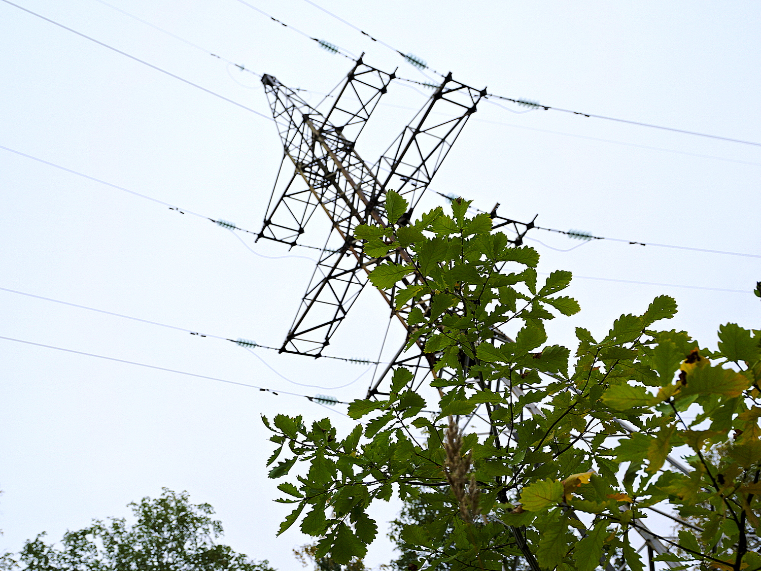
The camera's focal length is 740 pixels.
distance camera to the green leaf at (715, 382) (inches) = 42.3
